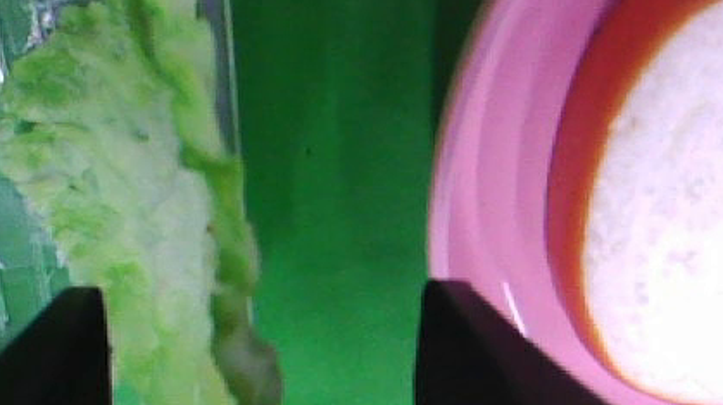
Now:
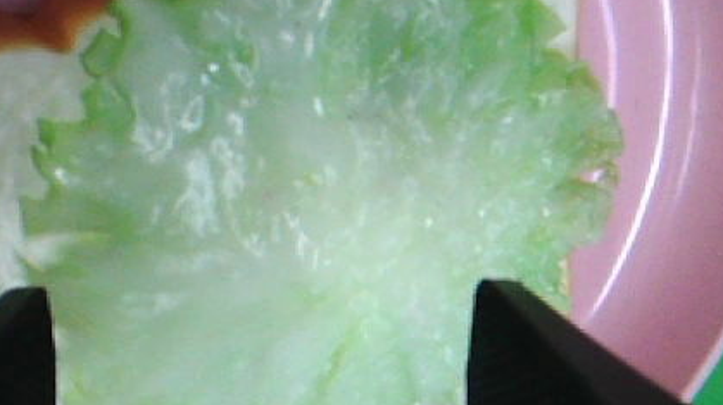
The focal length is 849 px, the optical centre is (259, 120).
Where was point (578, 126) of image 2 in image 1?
out of view
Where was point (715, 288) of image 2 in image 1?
out of view
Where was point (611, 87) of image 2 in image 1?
out of view
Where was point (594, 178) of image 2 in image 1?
out of view
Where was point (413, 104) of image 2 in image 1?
out of view
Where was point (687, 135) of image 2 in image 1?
out of view
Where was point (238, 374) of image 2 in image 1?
out of view
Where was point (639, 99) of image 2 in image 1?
out of view
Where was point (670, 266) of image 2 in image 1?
out of view
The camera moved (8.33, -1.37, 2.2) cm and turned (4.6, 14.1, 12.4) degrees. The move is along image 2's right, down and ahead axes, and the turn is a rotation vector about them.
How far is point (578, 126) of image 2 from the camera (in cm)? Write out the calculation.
Match in image 1: out of view, so can't triangulate
Depth by eye ~ 16.6 cm
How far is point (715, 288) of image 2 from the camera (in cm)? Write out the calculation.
Match in image 1: out of view, so can't triangulate
Depth by eye ~ 19.1 cm
